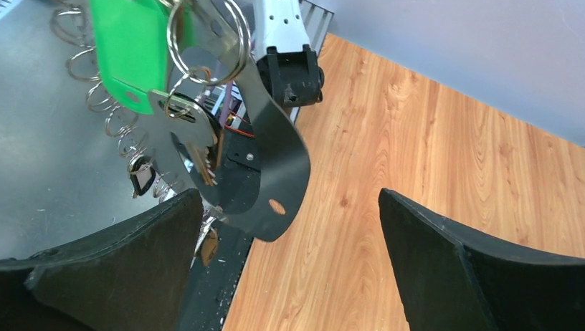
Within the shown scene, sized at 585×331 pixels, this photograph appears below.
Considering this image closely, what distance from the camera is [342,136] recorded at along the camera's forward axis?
21.13 inches

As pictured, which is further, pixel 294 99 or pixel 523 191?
pixel 523 191

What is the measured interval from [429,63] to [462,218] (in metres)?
0.349

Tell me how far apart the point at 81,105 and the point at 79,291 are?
0.468 m

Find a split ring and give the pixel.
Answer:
[208, 28]

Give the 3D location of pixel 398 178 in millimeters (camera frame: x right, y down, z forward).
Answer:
(184, 22, 533)

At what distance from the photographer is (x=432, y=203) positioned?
0.531 meters

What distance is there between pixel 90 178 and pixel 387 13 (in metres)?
0.599

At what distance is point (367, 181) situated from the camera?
51.4 cm

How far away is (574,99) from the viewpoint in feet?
2.145

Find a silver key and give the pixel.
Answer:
[193,135]

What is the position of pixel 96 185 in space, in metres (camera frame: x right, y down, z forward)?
(-0.256, 0.027, 0.400)

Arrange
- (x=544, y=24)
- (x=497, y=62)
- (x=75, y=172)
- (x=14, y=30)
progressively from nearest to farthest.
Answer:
(x=75, y=172) < (x=14, y=30) < (x=544, y=24) < (x=497, y=62)

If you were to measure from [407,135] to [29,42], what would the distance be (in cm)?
63.3

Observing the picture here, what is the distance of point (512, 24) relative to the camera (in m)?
0.562

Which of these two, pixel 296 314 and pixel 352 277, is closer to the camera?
pixel 296 314

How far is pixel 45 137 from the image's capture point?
1.334ft

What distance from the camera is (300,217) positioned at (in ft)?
1.508

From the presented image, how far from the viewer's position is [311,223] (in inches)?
18.15
